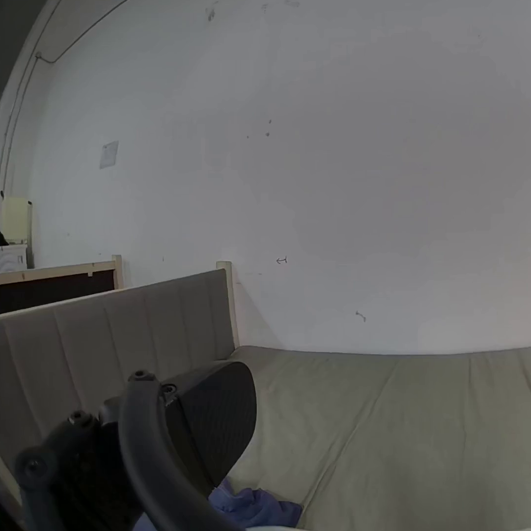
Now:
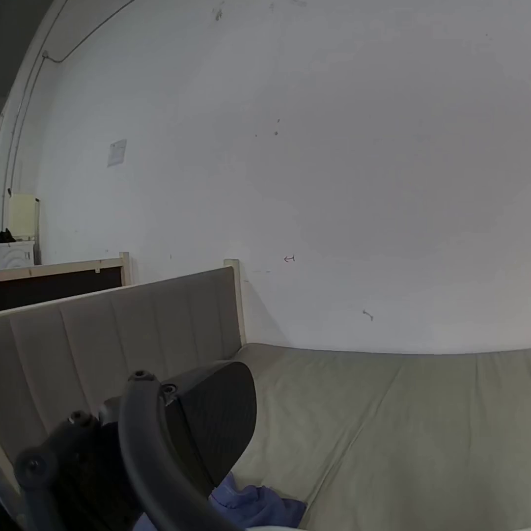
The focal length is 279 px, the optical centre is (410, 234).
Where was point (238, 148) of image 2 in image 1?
[230, 150]
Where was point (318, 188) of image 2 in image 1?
[310, 189]
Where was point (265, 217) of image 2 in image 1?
[257, 219]
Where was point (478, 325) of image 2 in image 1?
[471, 326]
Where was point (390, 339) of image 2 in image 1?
[383, 340]
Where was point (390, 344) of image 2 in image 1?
[383, 345]
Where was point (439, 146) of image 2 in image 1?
[431, 147]
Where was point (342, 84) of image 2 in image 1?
[334, 86]
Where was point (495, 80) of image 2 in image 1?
[486, 81]
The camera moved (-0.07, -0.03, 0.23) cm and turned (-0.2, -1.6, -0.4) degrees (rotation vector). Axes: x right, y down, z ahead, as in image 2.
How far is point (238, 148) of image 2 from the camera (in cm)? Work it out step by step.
Same point in image 1: (230, 150)
Lens distortion: too large to triangulate
Depth ≈ 111.3 cm
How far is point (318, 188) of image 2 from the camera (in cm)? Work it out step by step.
Same point in image 1: (310, 189)
Lens distortion: small
With the camera's turn undone = (310, 189) rotated by (0.2, 1.6, 0.4) degrees = (319, 188)
Disparity in x = 319 − 318 = 1 px, too small to triangulate
Depth ≈ 112.5 cm
